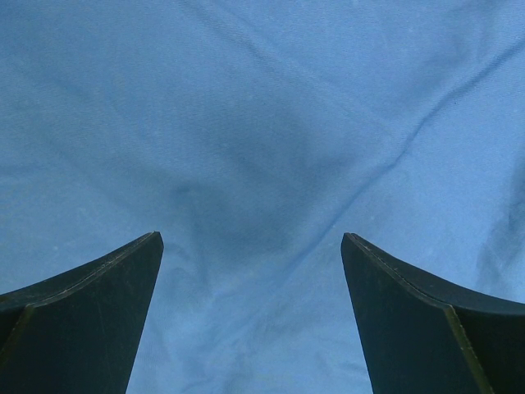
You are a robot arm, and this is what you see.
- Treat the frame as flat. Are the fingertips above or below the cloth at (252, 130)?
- below
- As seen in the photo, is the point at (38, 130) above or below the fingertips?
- above
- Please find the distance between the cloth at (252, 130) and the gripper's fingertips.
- 0.078 m
